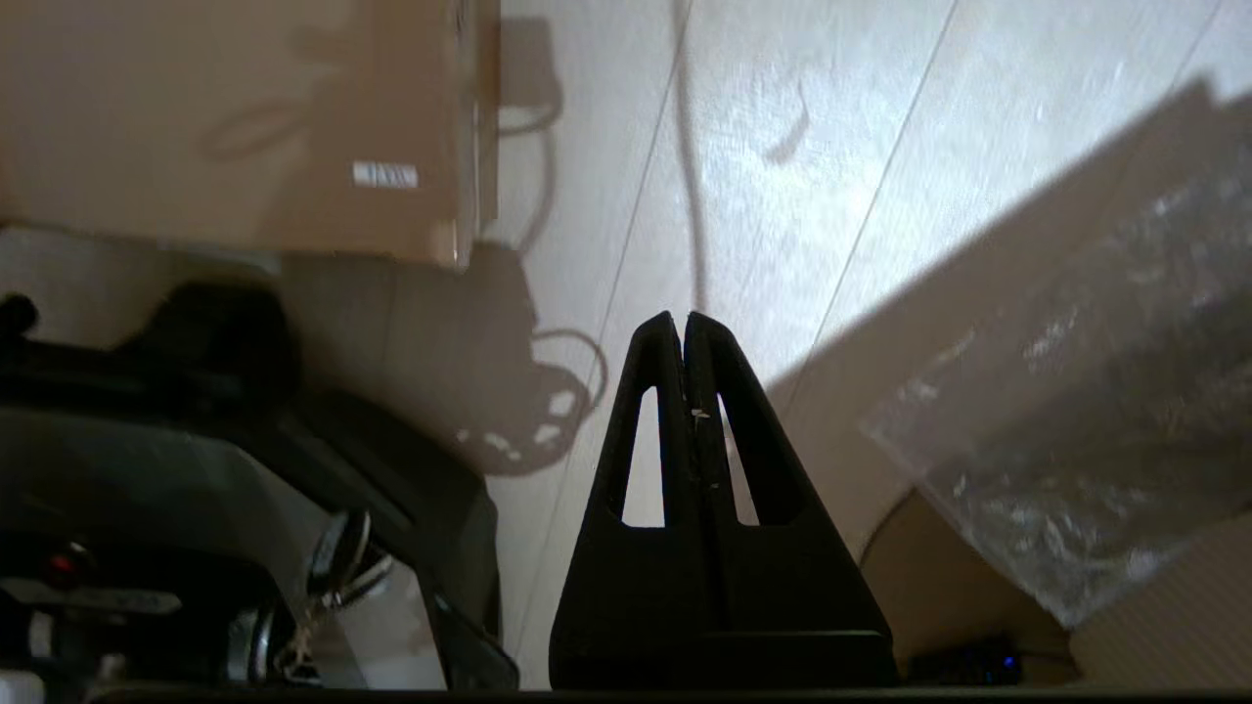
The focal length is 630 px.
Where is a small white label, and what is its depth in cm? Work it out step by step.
Position in the image: (376, 174)
Edge pixels: (353, 173), (418, 177)
Size in the image = √((418 - 353)² + (177 - 173)²) = 65 px
Physical size ≈ 4.1 cm
Depth = focal length × physical size / size in the image = 630 × 4.1 / 65 = 39.7 cm
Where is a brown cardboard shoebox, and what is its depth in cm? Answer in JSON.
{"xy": [228, 123], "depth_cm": 38.2}
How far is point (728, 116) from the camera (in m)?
0.520
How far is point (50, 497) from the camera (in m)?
0.384
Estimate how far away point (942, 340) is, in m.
0.603
